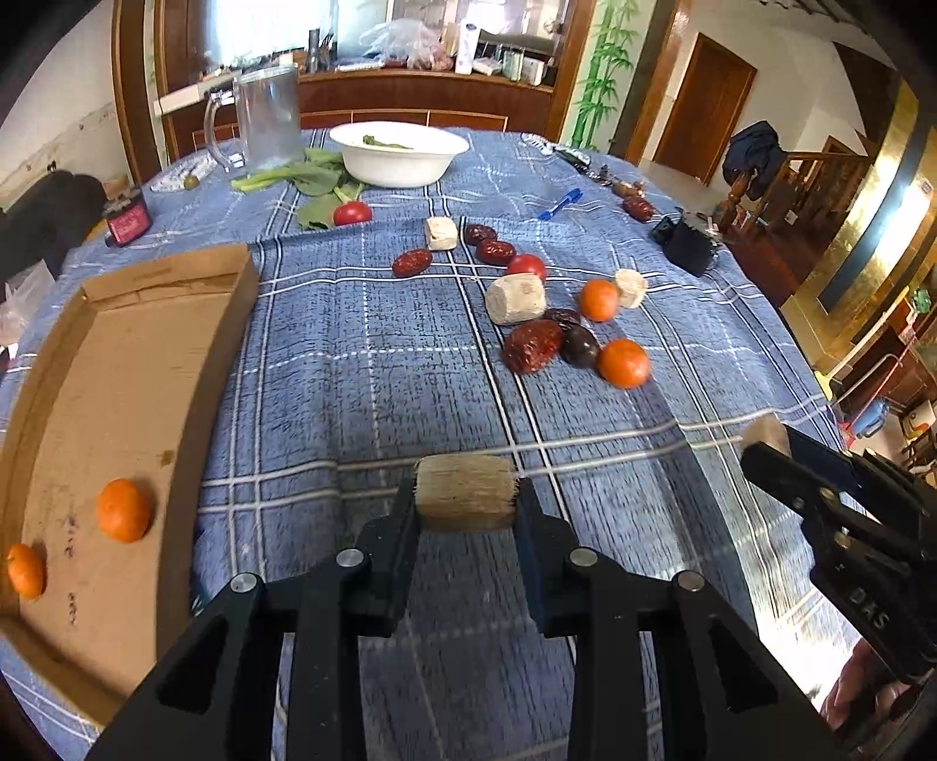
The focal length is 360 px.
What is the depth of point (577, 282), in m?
0.28
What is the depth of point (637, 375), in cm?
20.8
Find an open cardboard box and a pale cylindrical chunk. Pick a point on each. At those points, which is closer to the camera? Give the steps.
Open cardboard box: pixel (175, 275), depth ≈ 19.7 cm
Pale cylindrical chunk: pixel (465, 493), depth ≈ 10.6 cm
Depths: 10.6 < 19.7
Closer to the camera: pale cylindrical chunk
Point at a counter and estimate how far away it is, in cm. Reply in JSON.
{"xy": [363, 374], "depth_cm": 19.9}
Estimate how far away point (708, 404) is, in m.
0.23
